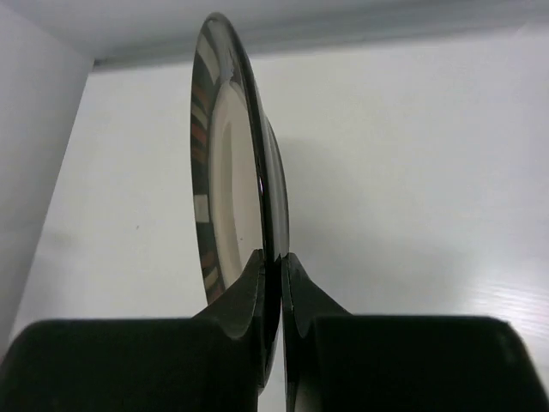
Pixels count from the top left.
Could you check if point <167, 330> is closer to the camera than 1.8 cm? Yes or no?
No
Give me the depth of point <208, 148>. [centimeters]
It's 25.6 cm away.
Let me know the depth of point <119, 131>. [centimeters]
Around 60.3 cm.
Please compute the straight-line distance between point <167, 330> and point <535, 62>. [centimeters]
Roughly 44.6 cm in a straight line.
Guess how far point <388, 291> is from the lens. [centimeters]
The depth is 35.2 cm.
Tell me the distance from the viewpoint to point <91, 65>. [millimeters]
The camera is 735 mm from point <91, 65>.
